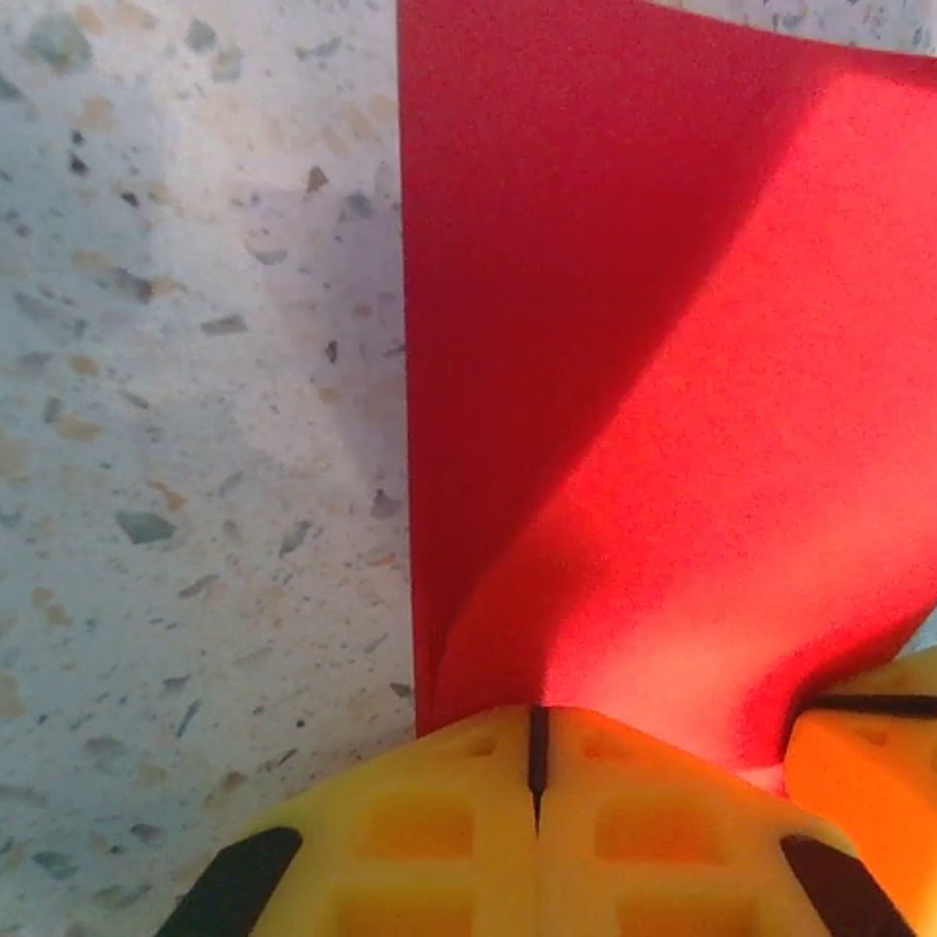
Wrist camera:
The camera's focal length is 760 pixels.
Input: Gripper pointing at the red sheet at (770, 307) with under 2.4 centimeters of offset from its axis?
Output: No.
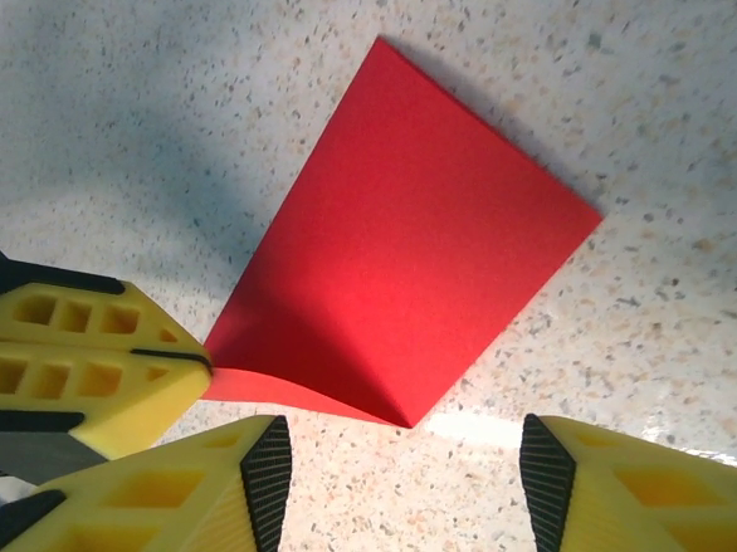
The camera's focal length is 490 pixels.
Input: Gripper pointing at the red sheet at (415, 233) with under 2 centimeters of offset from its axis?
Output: Yes.
